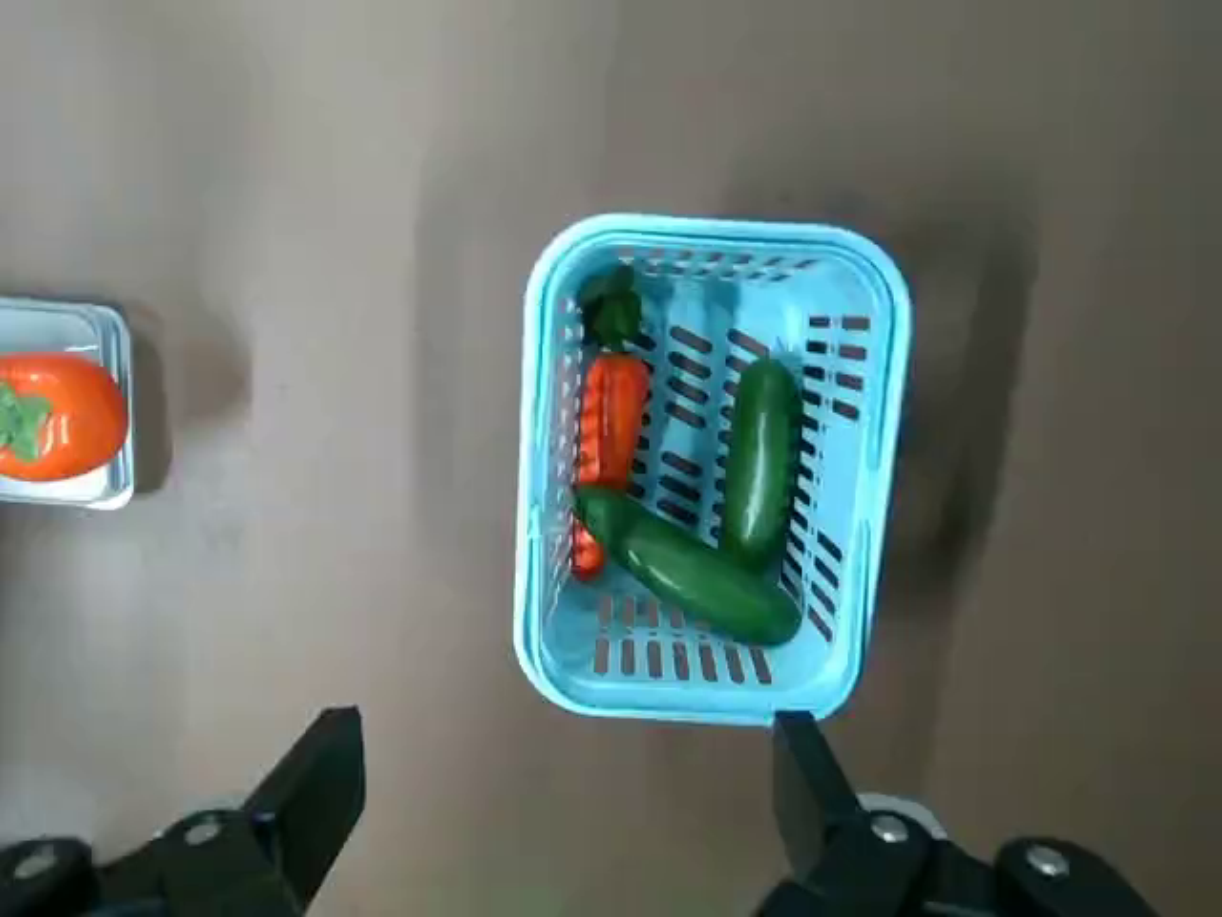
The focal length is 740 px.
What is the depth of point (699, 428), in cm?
54.4
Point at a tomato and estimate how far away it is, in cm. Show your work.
Pixel: (62, 402)
Edge pixels: (63, 354), (63, 478)
Size in the image = 478 - 354 = 124 px
Physical size ≈ 7.8 cm
Distance = focal length * physical size / size in the image = 740 * 7.8 / 124 = 46.5 cm
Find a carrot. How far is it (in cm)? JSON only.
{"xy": [617, 381], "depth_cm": 49.7}
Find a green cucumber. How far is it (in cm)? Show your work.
Pixel: (690, 574)
Edge pixels: (575, 507), (791, 636)
Size in the image = sqrt((791 - 575)^2 + (636 - 507)^2) = 252 px
Physical size ≈ 16.5 cm
Distance = focal length * physical size / size in the image = 740 * 16.5 / 252 = 48.5 cm
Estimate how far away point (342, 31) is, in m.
0.495
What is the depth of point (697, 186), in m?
0.510
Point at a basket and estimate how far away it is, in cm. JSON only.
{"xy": [808, 295], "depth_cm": 49.8}
